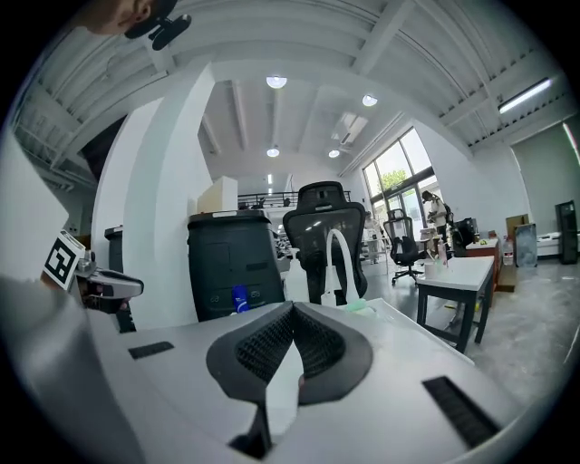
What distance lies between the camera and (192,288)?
2.198 feet

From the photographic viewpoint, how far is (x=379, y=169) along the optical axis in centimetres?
541.5

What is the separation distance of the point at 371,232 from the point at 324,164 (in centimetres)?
523.9

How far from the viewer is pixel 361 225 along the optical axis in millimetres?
812

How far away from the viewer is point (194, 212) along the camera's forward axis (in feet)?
7.287

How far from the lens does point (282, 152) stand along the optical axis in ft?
20.931

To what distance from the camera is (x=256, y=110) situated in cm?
409.3

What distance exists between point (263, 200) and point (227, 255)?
591.0 cm

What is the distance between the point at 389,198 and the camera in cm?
516.9

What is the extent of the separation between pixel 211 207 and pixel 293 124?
5.312m

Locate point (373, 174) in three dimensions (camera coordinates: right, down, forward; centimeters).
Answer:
(391.5, -285.2, 573.7)

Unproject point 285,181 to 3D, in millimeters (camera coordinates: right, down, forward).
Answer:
(-326, -2608, 6618)

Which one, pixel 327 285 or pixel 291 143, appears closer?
pixel 327 285

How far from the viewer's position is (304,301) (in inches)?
17.09

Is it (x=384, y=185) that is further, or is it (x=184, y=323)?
(x=384, y=185)

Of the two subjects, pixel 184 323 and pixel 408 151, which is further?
pixel 408 151

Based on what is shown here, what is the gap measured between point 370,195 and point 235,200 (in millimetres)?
6491

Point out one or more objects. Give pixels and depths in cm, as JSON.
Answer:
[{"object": "faucet", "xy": [350, 277], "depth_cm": 28.6}]
